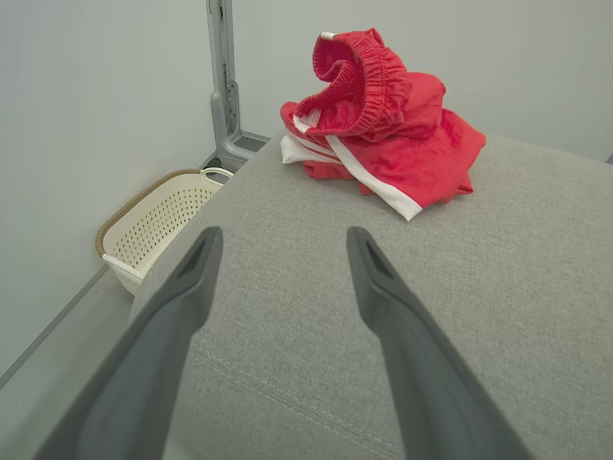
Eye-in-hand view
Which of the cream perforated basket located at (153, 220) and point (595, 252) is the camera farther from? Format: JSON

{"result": "cream perforated basket located at (153, 220)"}

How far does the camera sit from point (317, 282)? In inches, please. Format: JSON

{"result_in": 10.7}

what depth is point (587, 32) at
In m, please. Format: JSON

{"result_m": 0.606}

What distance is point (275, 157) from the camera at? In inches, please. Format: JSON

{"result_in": 16.2}

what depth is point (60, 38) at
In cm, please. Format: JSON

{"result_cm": 37.8}

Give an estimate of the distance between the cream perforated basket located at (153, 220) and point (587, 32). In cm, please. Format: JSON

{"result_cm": 94.9}

